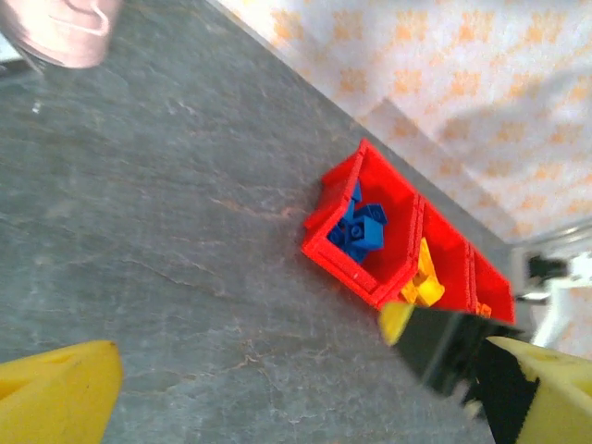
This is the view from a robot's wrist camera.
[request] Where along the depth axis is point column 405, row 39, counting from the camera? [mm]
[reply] approximately 564 millimetres
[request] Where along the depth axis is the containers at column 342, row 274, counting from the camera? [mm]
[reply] approximately 424 millimetres
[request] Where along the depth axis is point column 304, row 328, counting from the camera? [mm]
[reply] approximately 400 millimetres
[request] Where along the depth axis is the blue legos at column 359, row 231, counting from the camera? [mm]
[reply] approximately 447 millimetres
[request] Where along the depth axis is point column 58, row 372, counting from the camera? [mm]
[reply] approximately 74 millimetres
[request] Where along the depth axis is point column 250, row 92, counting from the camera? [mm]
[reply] approximately 506 millimetres
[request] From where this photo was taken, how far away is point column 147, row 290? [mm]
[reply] approximately 313 millimetres
